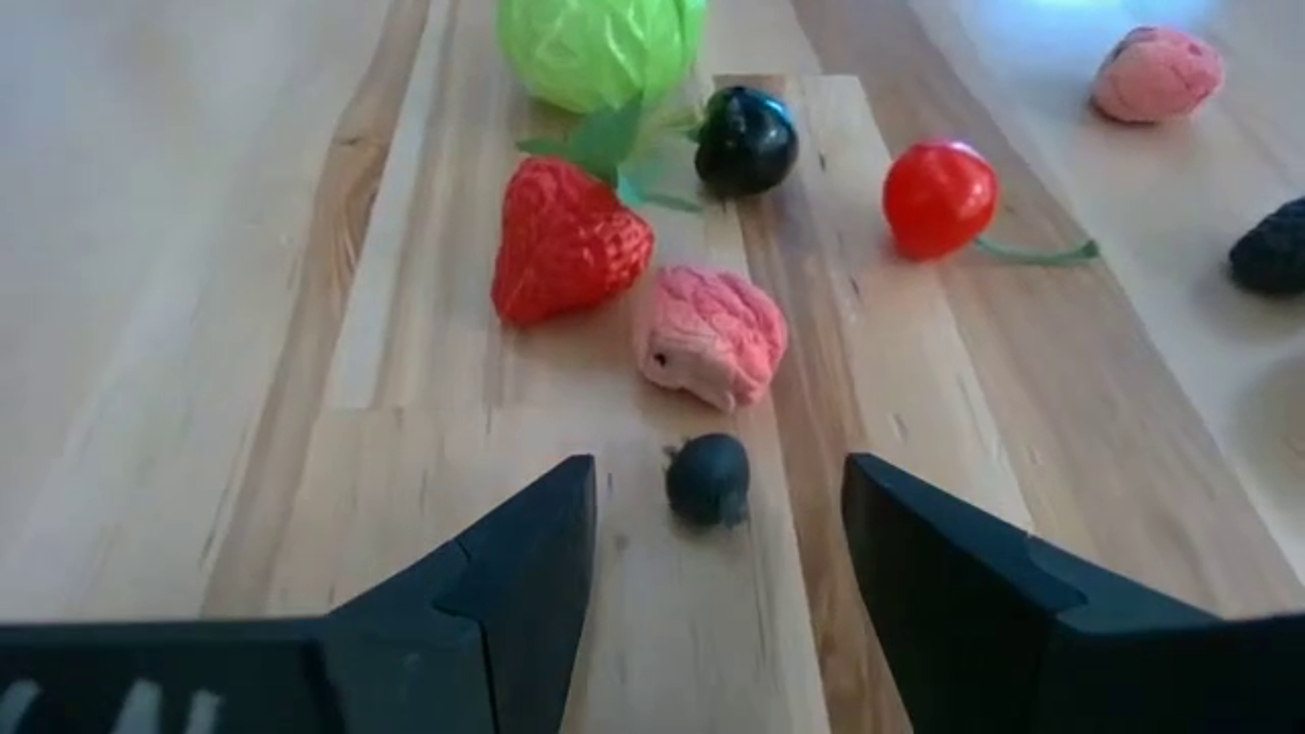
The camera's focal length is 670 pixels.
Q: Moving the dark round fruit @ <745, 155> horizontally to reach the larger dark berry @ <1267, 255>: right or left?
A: right
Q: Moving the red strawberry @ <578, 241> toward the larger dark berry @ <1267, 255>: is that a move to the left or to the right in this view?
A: right
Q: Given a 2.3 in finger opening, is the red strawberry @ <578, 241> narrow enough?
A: yes
